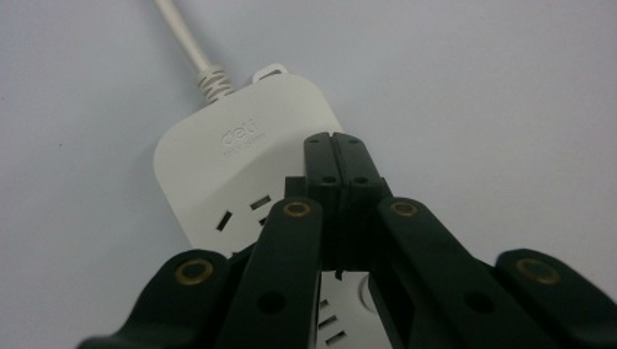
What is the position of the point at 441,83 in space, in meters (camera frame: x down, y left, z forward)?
(-0.045, -0.066, 0.156)

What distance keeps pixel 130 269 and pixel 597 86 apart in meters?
0.245

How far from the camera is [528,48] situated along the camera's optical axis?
0.524 ft

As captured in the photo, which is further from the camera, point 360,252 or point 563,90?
point 563,90

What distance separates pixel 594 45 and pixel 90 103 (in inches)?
9.91

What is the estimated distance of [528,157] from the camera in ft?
0.510

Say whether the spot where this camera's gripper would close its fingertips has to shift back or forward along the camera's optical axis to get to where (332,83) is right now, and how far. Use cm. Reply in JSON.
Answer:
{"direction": "forward", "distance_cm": 4.2}

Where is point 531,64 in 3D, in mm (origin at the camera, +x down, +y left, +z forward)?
(-56, -113, 159)

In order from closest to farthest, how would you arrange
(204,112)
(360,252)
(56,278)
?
(360,252)
(204,112)
(56,278)

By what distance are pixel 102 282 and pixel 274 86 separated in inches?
4.61

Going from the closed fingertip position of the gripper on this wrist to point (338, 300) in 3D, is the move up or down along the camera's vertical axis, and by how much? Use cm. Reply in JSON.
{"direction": "down", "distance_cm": 3.8}

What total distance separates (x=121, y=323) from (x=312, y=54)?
0.153 m

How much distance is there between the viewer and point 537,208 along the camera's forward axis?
0.505ft

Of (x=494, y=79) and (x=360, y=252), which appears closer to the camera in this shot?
(x=360, y=252)

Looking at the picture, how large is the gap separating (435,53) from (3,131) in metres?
0.209

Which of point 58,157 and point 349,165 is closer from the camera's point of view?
point 349,165

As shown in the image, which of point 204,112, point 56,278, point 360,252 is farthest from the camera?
point 56,278

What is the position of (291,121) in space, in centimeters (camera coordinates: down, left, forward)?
(-2.0, 0.6, 12.0)

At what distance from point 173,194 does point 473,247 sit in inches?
5.39

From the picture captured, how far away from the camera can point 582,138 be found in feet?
0.516

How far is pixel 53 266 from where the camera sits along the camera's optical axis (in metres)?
0.141

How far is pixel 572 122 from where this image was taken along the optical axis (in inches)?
6.21

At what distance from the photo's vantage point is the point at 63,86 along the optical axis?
0.484ft

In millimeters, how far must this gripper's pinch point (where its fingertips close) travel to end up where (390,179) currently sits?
50

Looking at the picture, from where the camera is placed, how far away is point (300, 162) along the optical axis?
11.8cm

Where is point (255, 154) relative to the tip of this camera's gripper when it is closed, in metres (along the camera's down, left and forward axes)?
(-0.009, 0.030, 0.007)

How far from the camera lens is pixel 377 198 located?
84 millimetres
